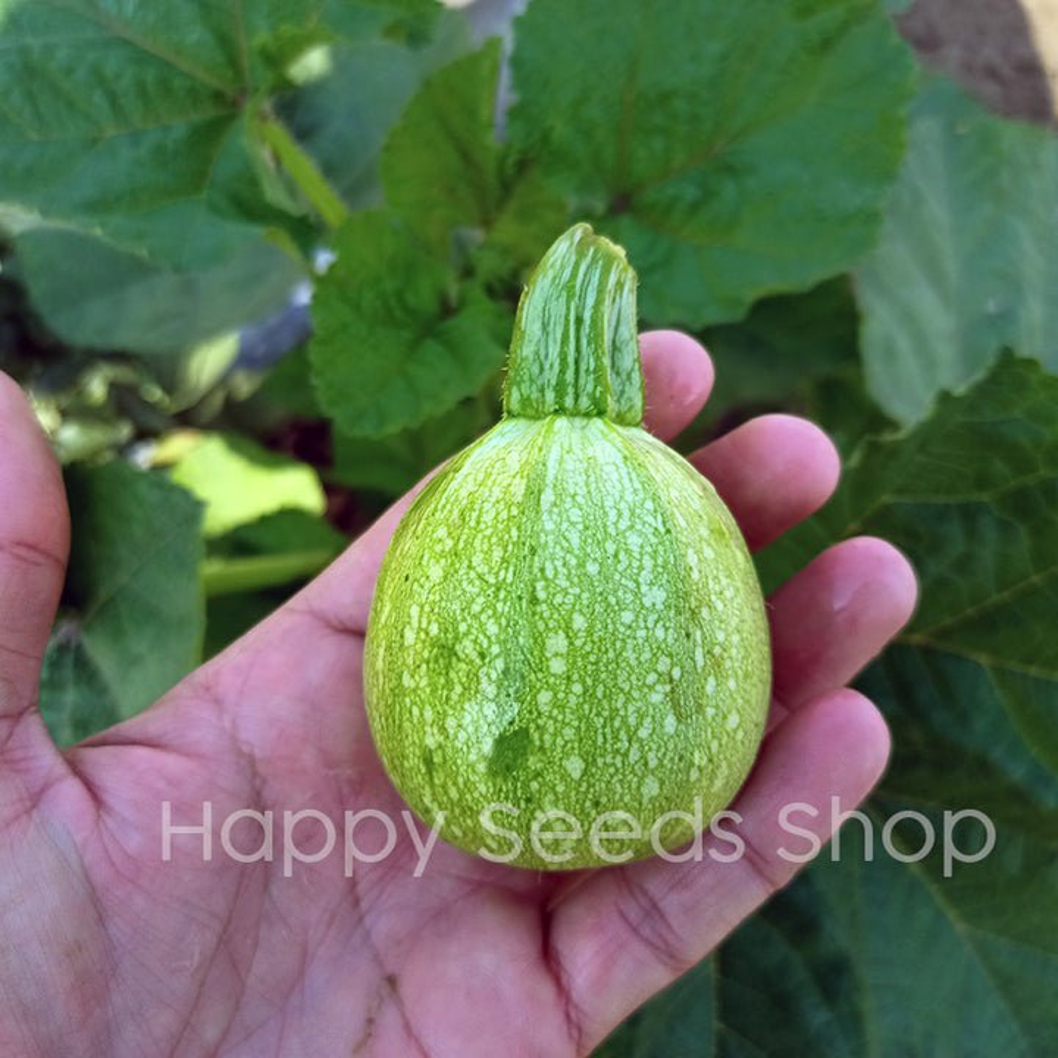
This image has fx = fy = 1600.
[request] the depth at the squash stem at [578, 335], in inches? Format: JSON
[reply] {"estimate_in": 9.2}
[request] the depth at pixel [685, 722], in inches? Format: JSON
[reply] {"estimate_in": 8.7}
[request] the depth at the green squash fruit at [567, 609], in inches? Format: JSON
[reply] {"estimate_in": 8.6}
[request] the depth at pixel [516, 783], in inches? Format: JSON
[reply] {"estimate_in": 8.6}
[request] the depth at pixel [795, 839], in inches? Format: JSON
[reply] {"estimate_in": 9.8}
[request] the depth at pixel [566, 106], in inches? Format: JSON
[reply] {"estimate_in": 11.1}
